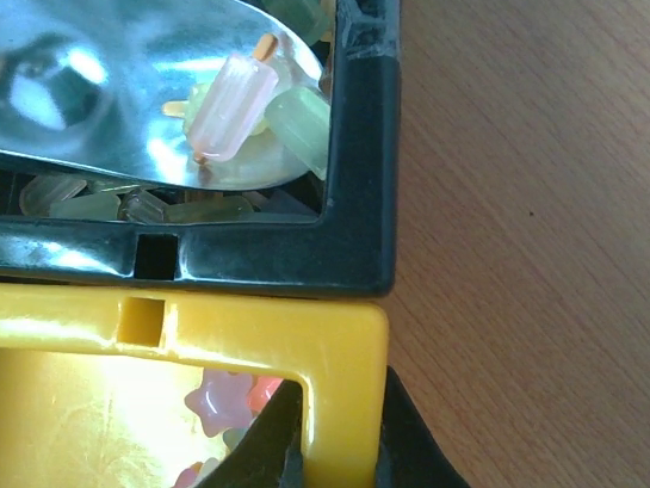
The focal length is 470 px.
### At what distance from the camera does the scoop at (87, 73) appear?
12.4 centimetres

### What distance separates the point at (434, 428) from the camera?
13.0 centimetres

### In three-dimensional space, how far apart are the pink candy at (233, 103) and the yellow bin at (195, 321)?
6.0 centimetres

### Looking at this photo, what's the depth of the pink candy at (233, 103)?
11.0 centimetres

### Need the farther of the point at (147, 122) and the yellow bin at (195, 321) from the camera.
The point at (147, 122)

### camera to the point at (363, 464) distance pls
6.6 centimetres

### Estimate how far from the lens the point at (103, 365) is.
14.0 centimetres

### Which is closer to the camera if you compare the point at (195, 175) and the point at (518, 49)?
The point at (195, 175)

